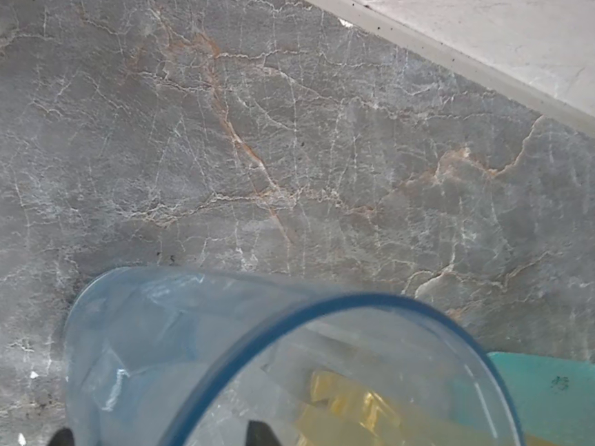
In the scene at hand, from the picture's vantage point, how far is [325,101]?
25.7 centimetres

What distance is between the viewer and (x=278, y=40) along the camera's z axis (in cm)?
23.9

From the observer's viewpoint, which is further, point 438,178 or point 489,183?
point 489,183

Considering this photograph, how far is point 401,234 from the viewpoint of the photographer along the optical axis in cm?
29.0

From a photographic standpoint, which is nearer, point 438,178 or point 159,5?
point 159,5

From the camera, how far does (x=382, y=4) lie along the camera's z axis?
10.87 inches

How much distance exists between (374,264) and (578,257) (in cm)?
17.7

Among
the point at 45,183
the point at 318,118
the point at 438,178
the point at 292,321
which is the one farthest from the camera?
the point at 438,178

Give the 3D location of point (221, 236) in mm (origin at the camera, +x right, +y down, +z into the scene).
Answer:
(-37, 6, 222)

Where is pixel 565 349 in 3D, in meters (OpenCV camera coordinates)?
(0.166, 0.076, 0.376)

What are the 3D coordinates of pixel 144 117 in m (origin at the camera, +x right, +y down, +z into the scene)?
(-0.069, -0.045, 0.197)

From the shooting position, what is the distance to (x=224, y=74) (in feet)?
0.725

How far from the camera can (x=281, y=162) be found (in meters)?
0.241

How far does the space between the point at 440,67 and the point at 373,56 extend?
0.166 ft

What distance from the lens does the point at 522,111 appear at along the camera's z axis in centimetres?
35.0

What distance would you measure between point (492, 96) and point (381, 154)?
0.319ft

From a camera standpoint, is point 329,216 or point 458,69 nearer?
point 329,216

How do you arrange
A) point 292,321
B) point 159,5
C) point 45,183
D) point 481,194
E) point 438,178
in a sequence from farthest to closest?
point 481,194 → point 438,178 → point 159,5 → point 45,183 → point 292,321

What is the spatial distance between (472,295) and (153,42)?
0.236 m

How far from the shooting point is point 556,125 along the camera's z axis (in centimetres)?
37.0

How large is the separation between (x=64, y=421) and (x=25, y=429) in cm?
1.6

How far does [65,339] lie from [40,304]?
18 mm

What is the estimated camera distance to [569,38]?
0.320 metres
